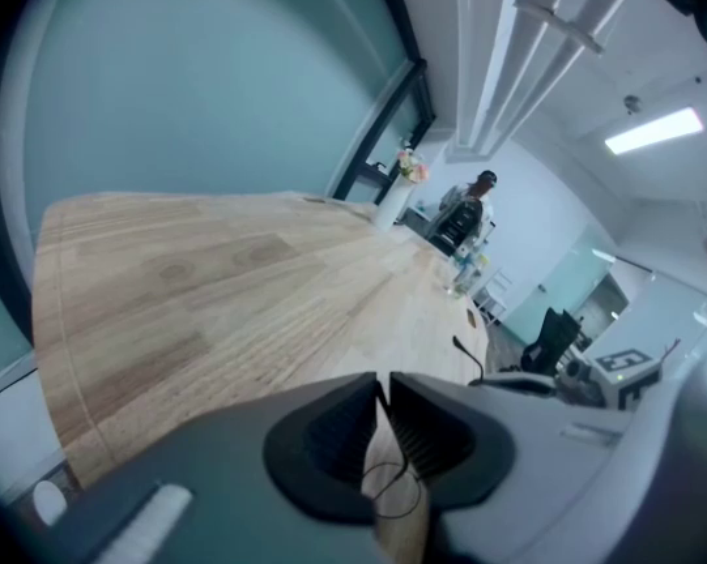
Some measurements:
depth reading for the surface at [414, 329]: 37 centimetres
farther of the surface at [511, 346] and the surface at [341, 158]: the surface at [511, 346]
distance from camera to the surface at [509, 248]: 258 centimetres
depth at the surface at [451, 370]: 32 centimetres
